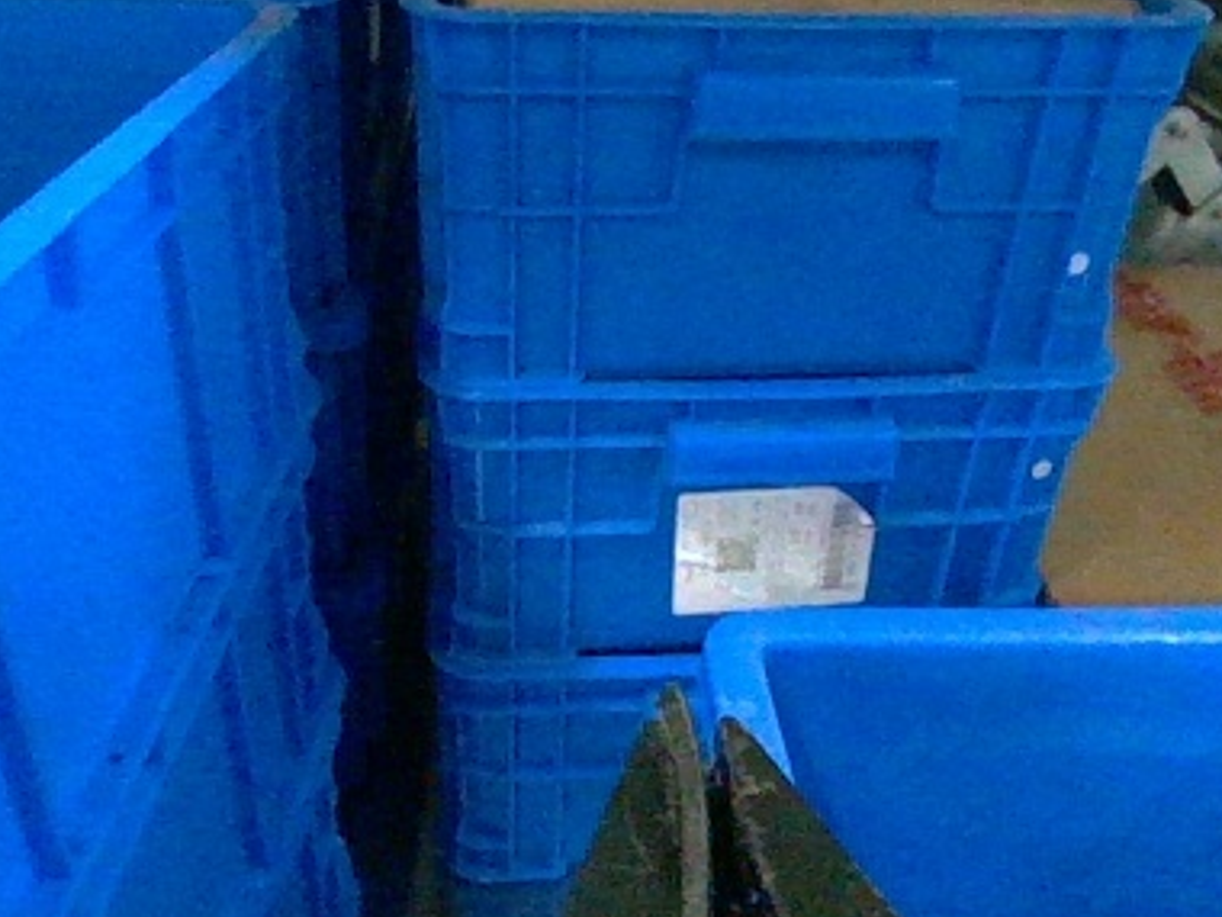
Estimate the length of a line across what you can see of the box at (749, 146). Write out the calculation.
Real size: about 29.8 cm
Endpoints: (420, 124), (1135, 173)
Size in pixels = sqrt((1135 - 420)^2 + (173 - 124)^2) = 717 px
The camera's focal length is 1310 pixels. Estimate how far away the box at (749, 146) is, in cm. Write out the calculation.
Distance = focal length * real size / size in pixels = 1310 * 29.8 / 717 = 54.4 cm
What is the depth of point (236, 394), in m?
0.456
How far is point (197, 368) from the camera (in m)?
0.402
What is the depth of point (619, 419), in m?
0.569
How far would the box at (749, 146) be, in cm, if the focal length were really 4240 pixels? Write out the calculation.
Distance = focal length * real size / size in pixels = 4240 * 29.8 / 717 = 176.2 cm
